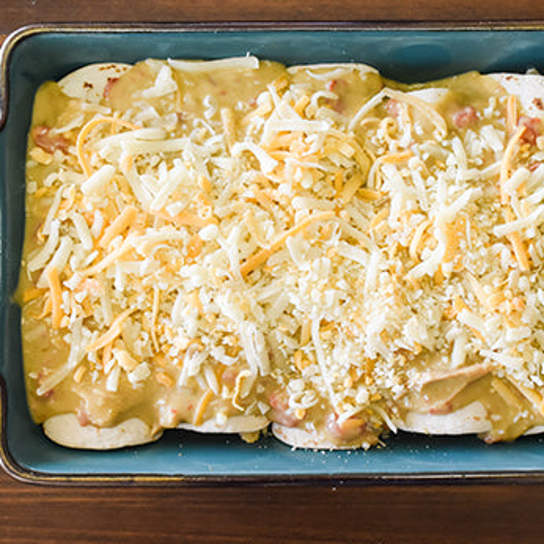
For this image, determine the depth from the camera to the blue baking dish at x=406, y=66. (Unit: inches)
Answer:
22.8 in.
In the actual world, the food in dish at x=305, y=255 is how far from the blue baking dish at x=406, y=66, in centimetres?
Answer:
They're about 10.1 cm apart.
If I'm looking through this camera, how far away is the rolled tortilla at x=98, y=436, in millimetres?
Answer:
560 mm from the camera.
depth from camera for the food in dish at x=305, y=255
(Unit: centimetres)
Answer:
54.6 cm or so.
